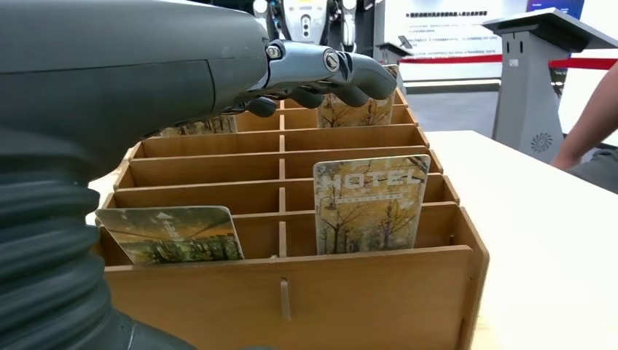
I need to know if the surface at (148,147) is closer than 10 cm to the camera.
No
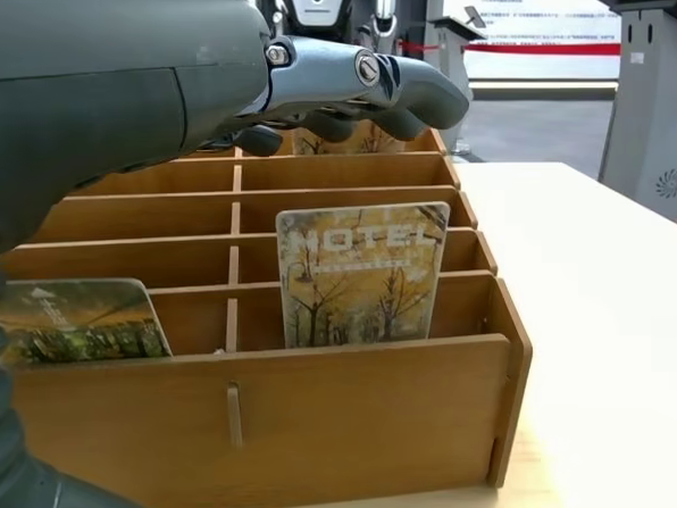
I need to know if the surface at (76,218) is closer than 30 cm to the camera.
Yes
